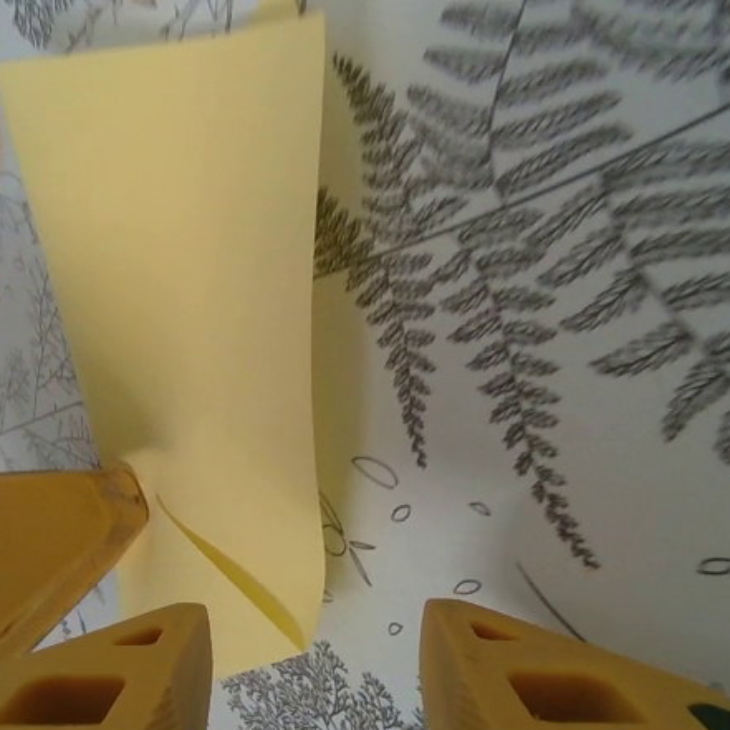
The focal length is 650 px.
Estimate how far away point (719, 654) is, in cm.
7.7
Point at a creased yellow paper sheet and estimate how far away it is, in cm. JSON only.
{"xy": [169, 158], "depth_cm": 12.1}
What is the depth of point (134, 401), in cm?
15.6
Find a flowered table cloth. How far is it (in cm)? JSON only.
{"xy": [578, 244], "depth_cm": 7.6}
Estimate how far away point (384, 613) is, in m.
0.119
